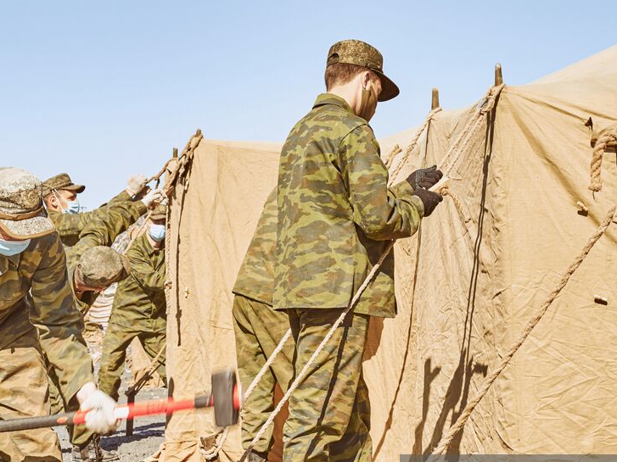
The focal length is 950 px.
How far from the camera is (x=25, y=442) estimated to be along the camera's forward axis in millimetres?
3526

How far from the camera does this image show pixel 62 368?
3.67 m

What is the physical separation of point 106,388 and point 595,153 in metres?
3.79

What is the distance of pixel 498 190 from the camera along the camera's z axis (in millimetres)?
4381

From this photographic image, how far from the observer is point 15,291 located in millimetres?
3662

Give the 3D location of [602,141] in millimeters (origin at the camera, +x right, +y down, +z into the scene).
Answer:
(1368, -417, 4342)

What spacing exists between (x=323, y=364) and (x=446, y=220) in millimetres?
1420

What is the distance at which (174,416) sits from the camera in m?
6.20

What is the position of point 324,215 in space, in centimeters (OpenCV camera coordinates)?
(7, -6, 386)

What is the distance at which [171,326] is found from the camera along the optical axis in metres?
6.47

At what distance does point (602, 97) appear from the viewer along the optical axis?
4437 millimetres

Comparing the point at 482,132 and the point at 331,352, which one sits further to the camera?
the point at 482,132

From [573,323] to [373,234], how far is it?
1.15 meters

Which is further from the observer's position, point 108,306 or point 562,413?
point 108,306

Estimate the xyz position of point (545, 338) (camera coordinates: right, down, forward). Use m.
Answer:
(1.07, 0.49, 4.24)

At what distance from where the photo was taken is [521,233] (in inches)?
170

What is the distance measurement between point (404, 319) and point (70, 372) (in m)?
2.13

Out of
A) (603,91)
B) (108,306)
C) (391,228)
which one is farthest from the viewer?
(108,306)

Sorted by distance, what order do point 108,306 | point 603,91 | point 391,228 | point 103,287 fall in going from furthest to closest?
1. point 108,306
2. point 103,287
3. point 603,91
4. point 391,228

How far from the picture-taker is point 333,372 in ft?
12.4

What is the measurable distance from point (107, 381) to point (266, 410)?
67.8 inches

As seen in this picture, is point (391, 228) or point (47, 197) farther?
point (47, 197)

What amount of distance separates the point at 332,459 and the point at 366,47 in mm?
1731
